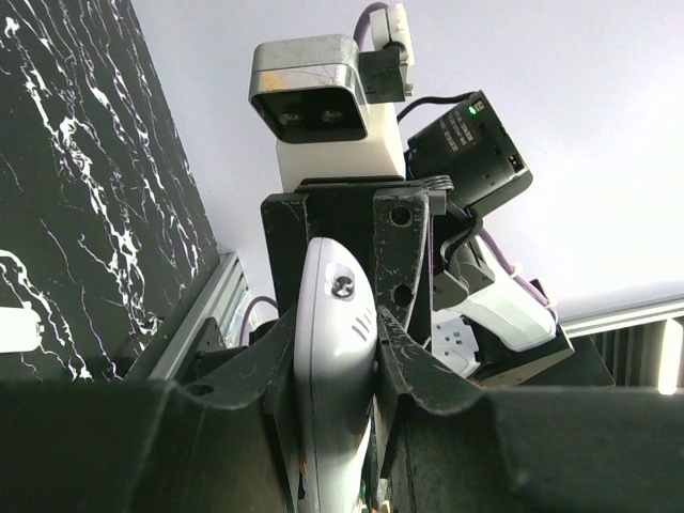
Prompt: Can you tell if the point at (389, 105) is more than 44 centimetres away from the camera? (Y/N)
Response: N.

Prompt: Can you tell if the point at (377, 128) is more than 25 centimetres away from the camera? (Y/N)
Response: N.

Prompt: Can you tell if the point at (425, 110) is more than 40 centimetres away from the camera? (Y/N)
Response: Y.

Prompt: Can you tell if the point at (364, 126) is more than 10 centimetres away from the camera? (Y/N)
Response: Y.

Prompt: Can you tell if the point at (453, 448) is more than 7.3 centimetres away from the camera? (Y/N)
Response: N.

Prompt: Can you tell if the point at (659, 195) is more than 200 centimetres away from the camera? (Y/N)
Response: N.

